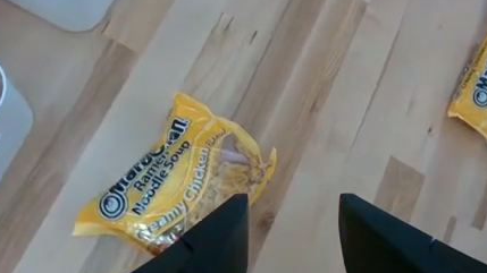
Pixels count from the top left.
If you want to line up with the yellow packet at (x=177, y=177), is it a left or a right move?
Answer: Left
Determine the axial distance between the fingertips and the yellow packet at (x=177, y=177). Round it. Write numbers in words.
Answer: Seven inches
